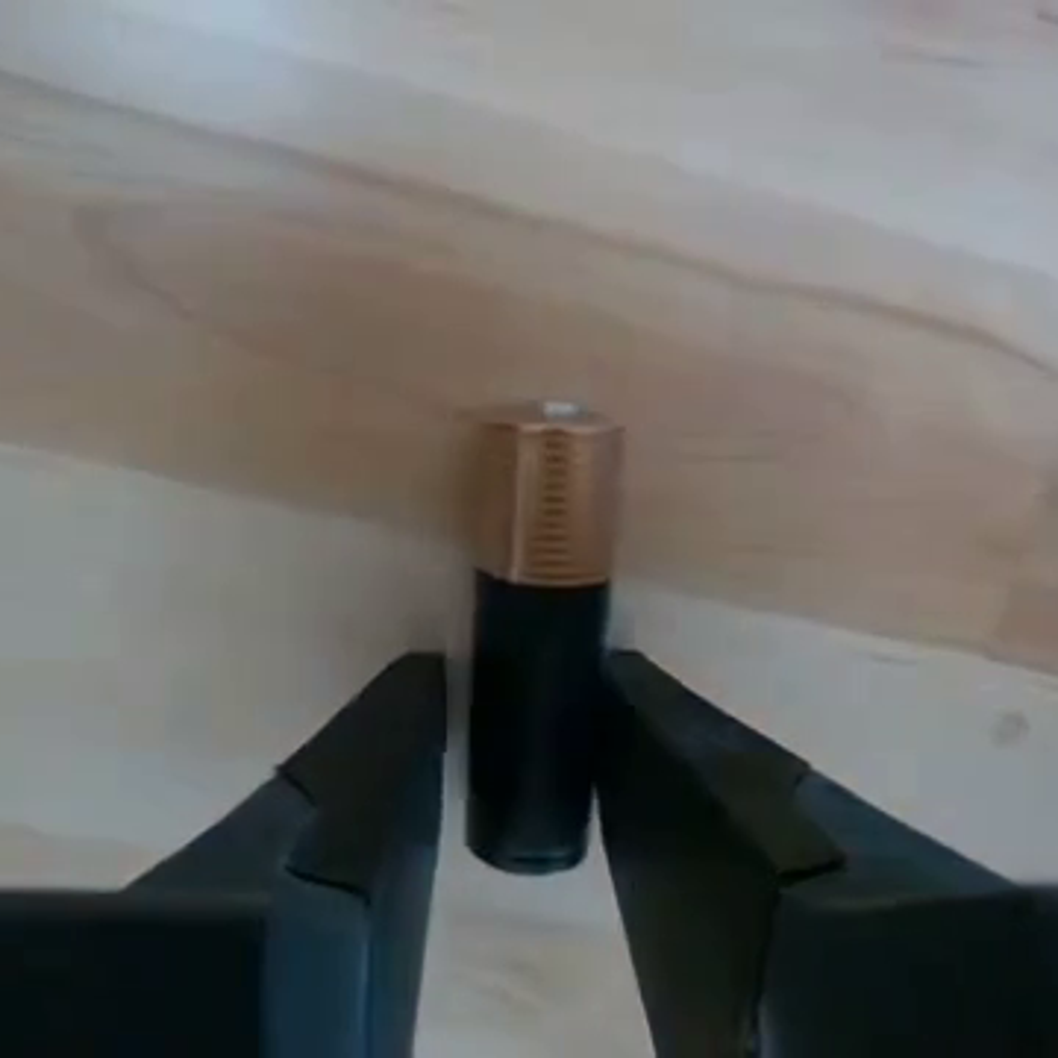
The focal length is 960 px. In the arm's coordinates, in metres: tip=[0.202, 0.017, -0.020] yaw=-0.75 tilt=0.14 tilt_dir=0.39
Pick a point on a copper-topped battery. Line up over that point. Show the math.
Copper-topped battery: at (539, 636)
Where the gripper would land: (505, 703)
Gap right in the picture ≈ 0.000 m
Gap up in the picture ≈ 0.013 m
Picture right, in the arm's axes = (cos(yaw), sin(yaw)) = (cos(-0.75), sin(-0.75)) = (0.732, -0.682)
Picture up, in the arm's axes = (-sin(yaw), cos(yaw)) = (0.682, 0.732)
Move = gap right × picture right + gap up × picture up = 0.000 × (0.732, -0.682) + 0.013 × (0.682, 0.732) = (0.009, 0.010) m
Goal = tip + move = (0.202, 0.017) + (0.009, 0.010) = (0.211, 0.027) m
Distance to move = √(0.009² + 0.010²) = 0.013 m
Lined up before moving (within 0.02 m)? 0.013 < 0.02, so yes
